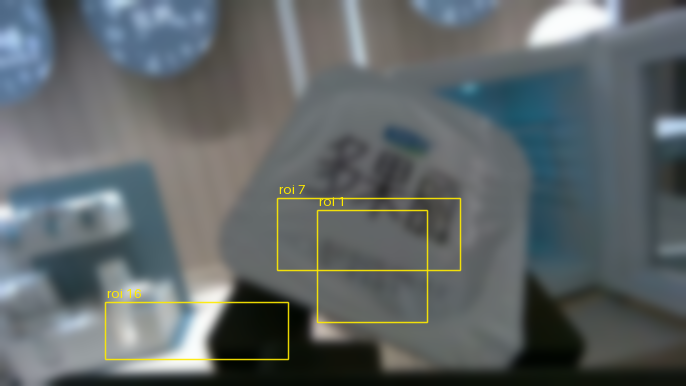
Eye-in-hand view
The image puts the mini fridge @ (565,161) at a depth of 26 in.
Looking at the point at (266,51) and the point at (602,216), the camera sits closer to the point at (602,216).
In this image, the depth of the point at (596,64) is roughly 22 in.
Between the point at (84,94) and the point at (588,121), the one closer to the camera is the point at (588,121).
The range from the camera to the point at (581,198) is 26 in.
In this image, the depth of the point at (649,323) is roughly 22 in.
